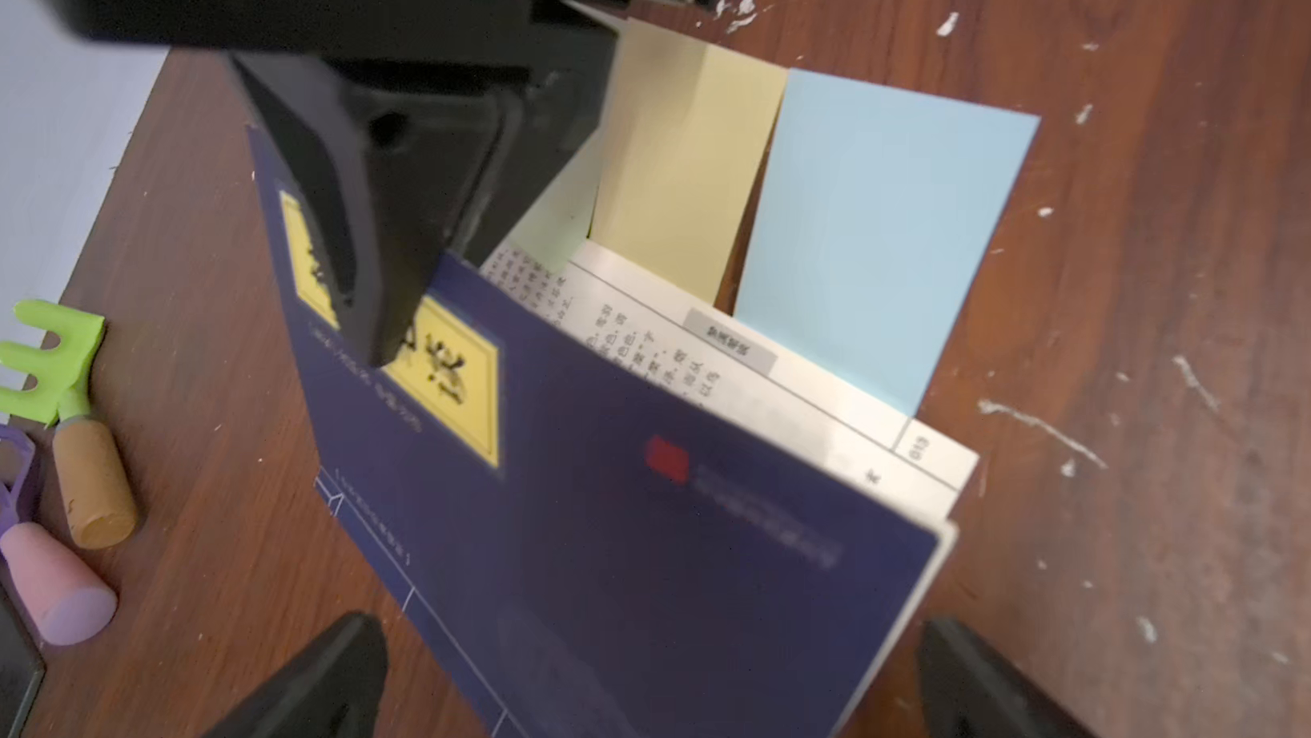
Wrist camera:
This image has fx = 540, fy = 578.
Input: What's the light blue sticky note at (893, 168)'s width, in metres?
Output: 0.062 m
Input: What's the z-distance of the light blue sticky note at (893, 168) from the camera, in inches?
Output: 5.9 in
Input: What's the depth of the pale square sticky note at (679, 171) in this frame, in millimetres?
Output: 170 mm
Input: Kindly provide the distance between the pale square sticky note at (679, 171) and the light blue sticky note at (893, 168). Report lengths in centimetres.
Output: 6.2 cm
